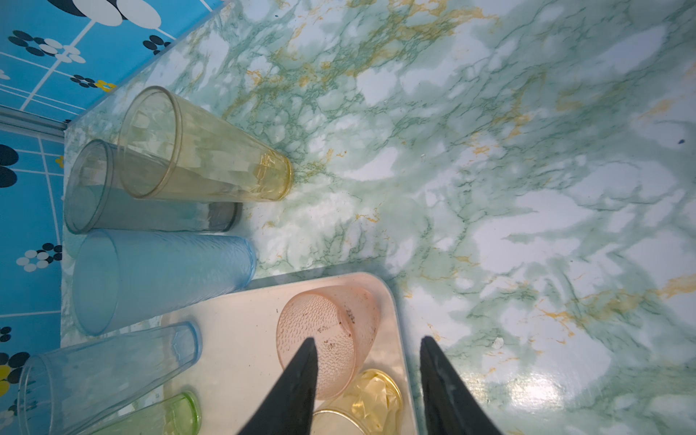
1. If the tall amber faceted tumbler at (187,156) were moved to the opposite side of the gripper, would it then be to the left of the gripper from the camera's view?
No
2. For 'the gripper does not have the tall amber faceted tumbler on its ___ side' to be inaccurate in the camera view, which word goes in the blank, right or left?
Left
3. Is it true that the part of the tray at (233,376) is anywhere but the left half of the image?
No
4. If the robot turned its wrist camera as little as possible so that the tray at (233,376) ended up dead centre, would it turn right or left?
Left
